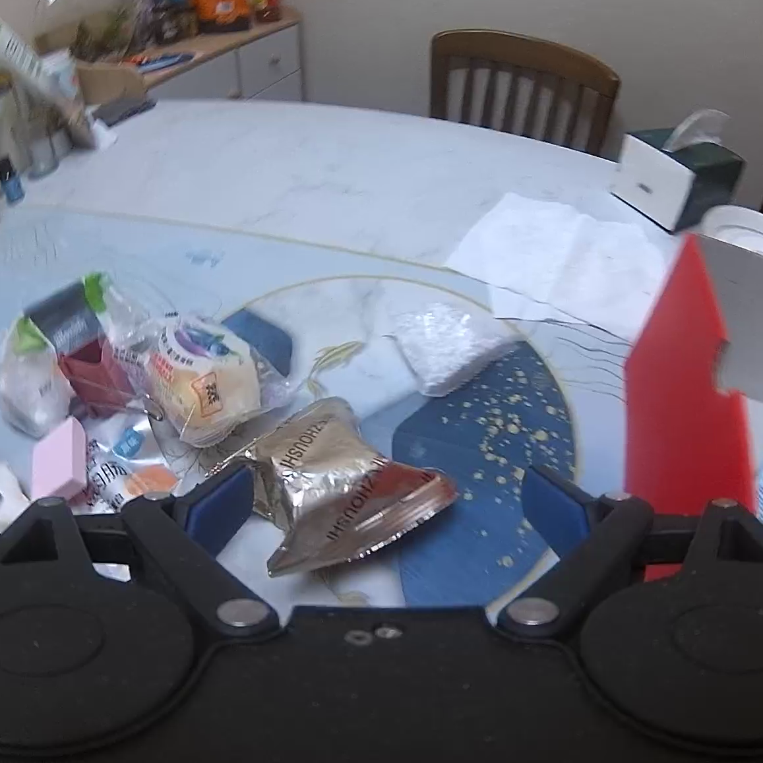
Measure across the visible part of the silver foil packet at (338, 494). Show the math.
Real span: about 7.0 cm
Endpoints: (290, 418), (375, 550)
Span in the image = sqrt((375 - 290)^2 + (550 - 418)^2) = 157 px
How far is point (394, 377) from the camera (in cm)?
29.2
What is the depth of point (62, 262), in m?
0.369
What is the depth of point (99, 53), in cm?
73.6
